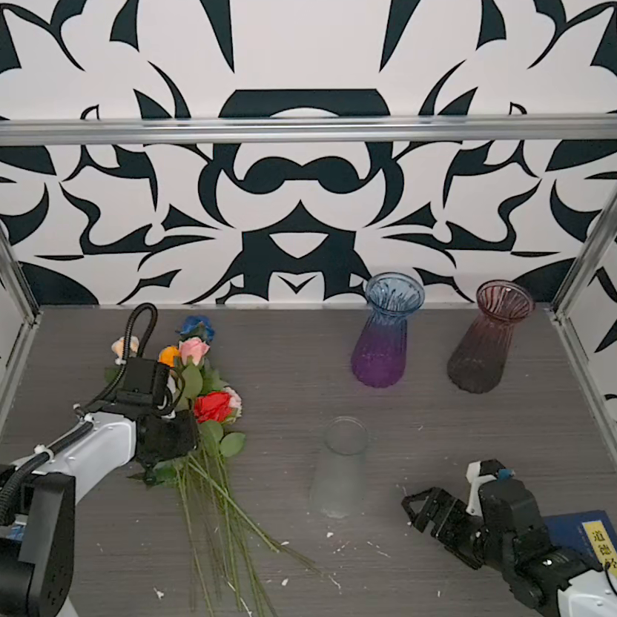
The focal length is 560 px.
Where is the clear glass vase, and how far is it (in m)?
(337, 488), 0.940 m
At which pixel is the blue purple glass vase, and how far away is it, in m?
(382, 344), 1.106 m
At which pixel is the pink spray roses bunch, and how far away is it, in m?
(237, 561), 0.883 m
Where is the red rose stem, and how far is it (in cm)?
(213, 408), 97.0 cm
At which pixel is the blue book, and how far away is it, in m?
(593, 532), 0.896 m
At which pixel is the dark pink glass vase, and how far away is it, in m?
(478, 363), 1.057 m
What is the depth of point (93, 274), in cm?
121.6
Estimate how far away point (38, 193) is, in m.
1.07
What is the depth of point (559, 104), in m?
0.95
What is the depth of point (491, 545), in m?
0.72
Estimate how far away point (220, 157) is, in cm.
101.3
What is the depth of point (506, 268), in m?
1.22
